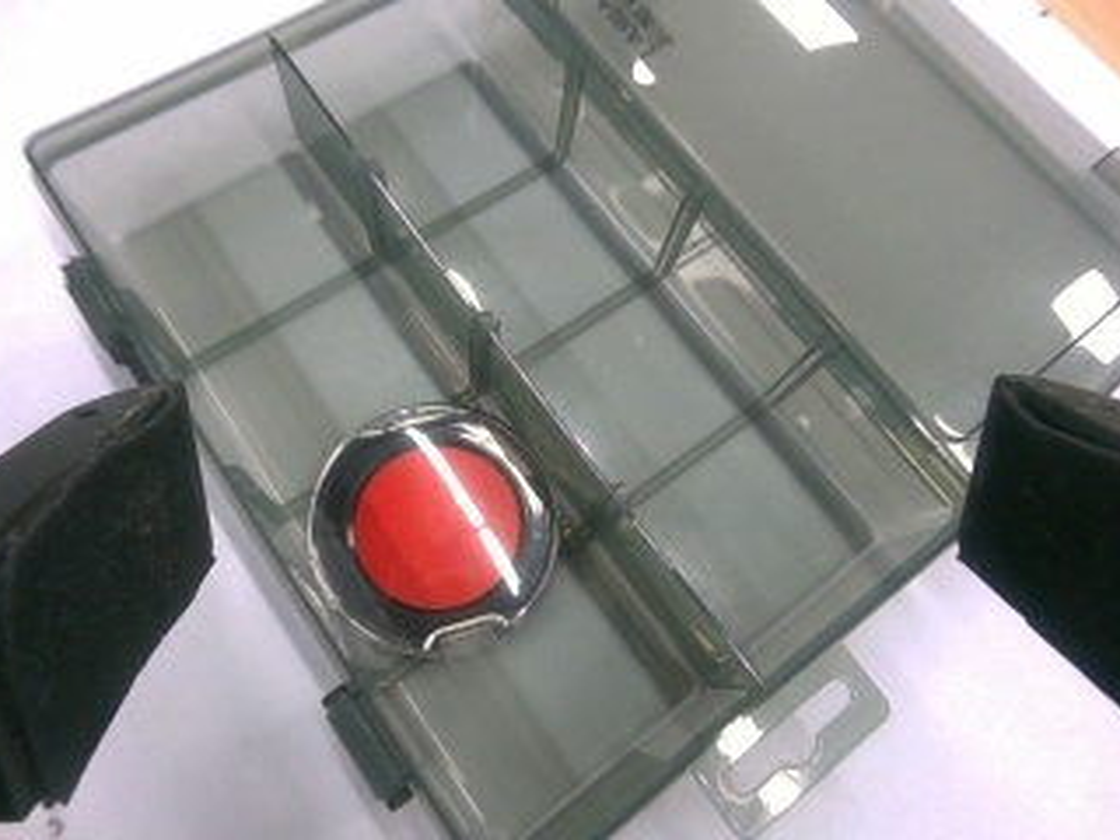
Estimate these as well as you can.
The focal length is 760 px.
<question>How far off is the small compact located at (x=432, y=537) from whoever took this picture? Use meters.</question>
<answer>0.184 meters.</answer>
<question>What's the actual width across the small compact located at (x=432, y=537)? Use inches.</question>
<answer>Around 2.4 inches across.</answer>
